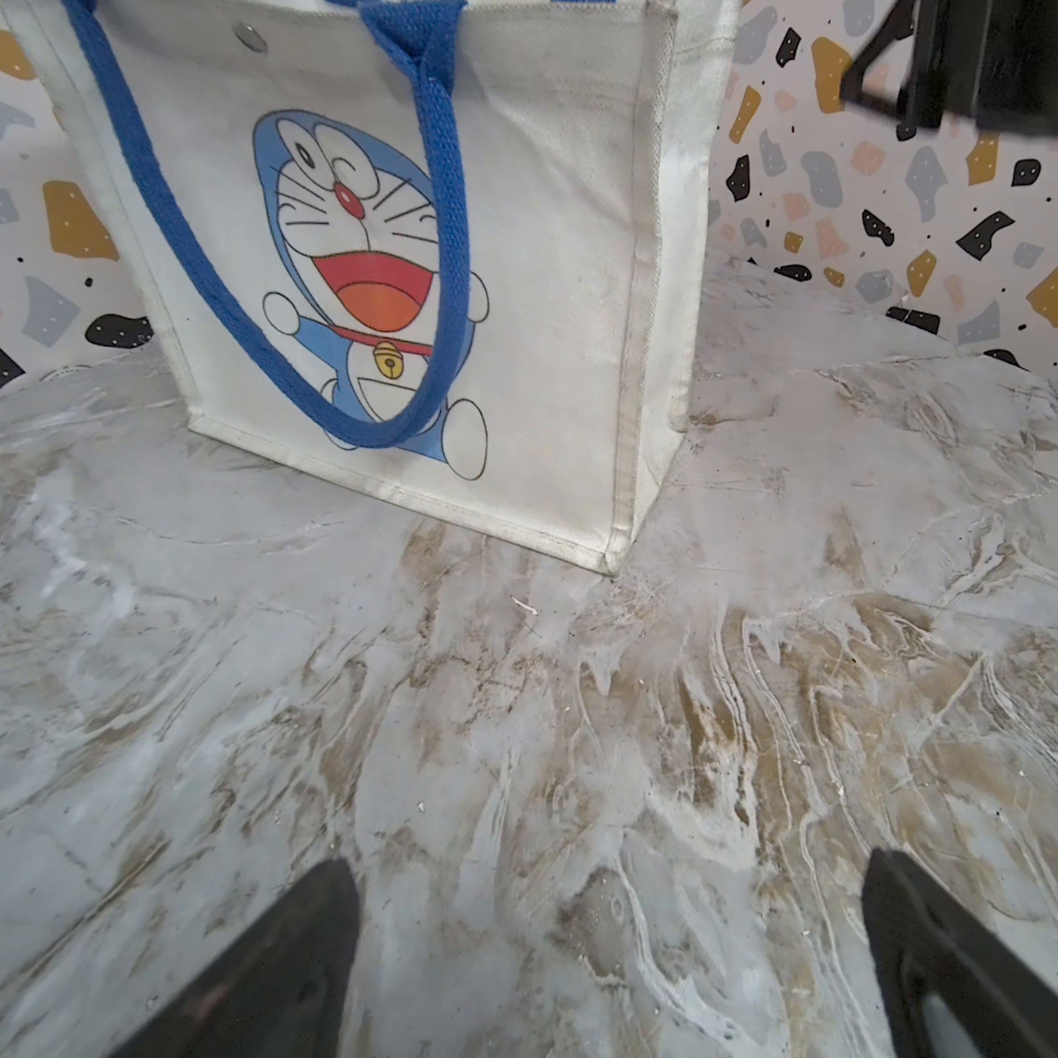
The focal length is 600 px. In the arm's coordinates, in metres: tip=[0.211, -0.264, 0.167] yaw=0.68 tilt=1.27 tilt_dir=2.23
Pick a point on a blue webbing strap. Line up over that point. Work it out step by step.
Blue webbing strap: at (423, 34)
Spot straight below the gripper: (585, 1056)
Offset right in the image ~ -0.067 m
Offset up in the image ~ 0.211 m
Image right, in the arm's axes = (cos(yaw), sin(yaw)) = (cos(0.68), sin(0.68)) = (0.778, 0.629)
Image up, in the arm's axes = (-sin(yaw), cos(yaw)) = (-0.629, 0.778)
Move = offset right * image right + offset up * image up = -0.067 * (0.778, 0.629) + 0.211 * (-0.629, 0.778) = (-0.185, 0.122) m
New position = tip + move = (0.211, -0.264) + (-0.185, 0.122) = (0.026, -0.142) m
Length of the move = sqrt((-0.185)**2 + 0.122**2) = 0.222 m
Lined up before the move (within 0.02 m)? 0.222 >= 0.02, so no
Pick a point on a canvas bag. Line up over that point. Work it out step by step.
Canvas bag: at (494, 406)
Spot straight below the gripper: (585, 1056)
Offset right in the image ~ -0.059 m
Offset up in the image ~ 0.236 m
Image right, in the arm's axes = (cos(yaw), sin(yaw)) = (cos(0.68), sin(0.68)) = (0.778, 0.629)
Image up, in the arm's axes = (-sin(yaw), cos(yaw)) = (-0.629, 0.778)
Move = offset right * image right + offset up * image up = -0.059 * (0.778, 0.629) + 0.236 * (-0.629, 0.778) = (-0.194, 0.146) m
New position = tip + move = (0.211, -0.264) + (-0.194, 0.146) = (0.017, -0.118) m
Length of the move = sqrt((-0.194)**2 + 0.146**2) = 0.243 m
Lined up before the move (within 0.02 m)? 0.243 >= 0.02, so no
